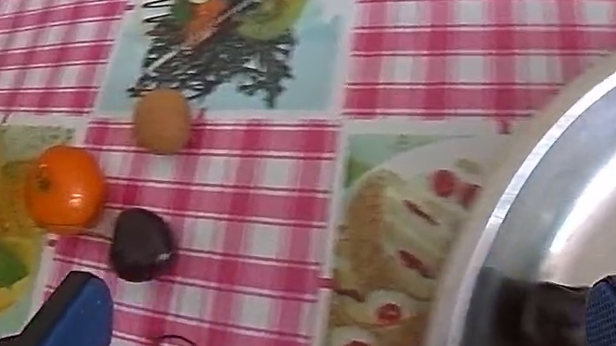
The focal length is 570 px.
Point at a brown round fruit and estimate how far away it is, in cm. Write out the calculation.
Location: (160, 118)
Opposite edges: (162, 88), (162, 154)
Apparent span = 154 - 88 = 66 px
True span ≈ 2.6 cm
Depth = focal length · true span / apparent span = 570 · 2.6 / 66 = 22.5 cm
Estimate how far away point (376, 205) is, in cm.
20.1
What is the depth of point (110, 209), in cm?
22.8
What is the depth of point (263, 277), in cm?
19.9
